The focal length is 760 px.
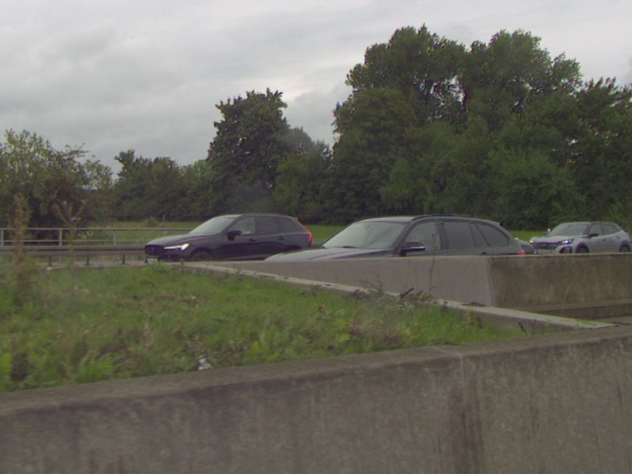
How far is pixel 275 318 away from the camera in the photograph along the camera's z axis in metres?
3.77

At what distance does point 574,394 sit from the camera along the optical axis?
3539 mm

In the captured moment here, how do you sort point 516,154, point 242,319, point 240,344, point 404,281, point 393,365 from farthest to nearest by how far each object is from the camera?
1. point 516,154
2. point 404,281
3. point 242,319
4. point 240,344
5. point 393,365

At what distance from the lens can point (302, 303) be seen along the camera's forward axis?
450cm

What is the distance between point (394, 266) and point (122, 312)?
16.8 feet

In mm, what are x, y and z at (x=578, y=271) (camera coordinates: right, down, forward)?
(3339, 423, 10870)

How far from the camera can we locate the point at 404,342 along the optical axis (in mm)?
3310

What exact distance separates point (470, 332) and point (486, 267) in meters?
5.93

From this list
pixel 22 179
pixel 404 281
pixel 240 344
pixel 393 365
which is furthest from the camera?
pixel 22 179

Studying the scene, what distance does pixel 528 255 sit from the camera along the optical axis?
10.2m

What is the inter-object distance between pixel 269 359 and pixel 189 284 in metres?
2.67

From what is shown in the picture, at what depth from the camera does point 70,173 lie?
47.1 m

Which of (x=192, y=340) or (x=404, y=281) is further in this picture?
(x=404, y=281)

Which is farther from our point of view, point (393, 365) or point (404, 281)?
point (404, 281)

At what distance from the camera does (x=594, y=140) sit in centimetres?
7897

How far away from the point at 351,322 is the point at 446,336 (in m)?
0.47

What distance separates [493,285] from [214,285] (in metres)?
4.98

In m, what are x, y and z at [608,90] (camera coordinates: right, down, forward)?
(28.52, -14.30, 82.87)

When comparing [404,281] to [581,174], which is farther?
[581,174]

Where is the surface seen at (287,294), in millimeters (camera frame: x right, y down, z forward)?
(-207, 366, 5117)

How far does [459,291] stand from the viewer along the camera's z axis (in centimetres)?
931

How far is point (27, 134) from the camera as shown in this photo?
148 ft

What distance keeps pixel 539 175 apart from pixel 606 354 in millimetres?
76567
